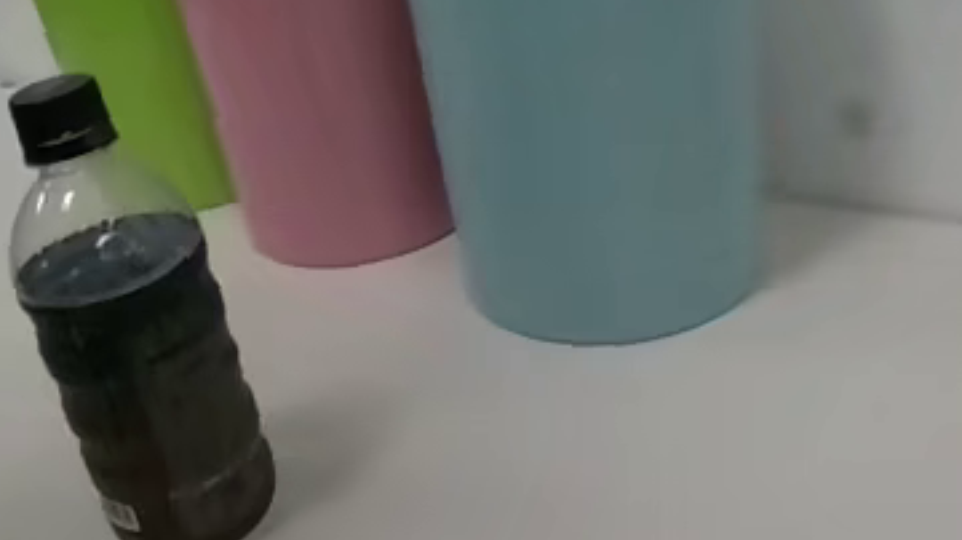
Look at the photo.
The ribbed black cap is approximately three centimetres in width.
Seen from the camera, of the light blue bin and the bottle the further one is the light blue bin.
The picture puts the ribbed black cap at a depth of thirty-four centimetres.
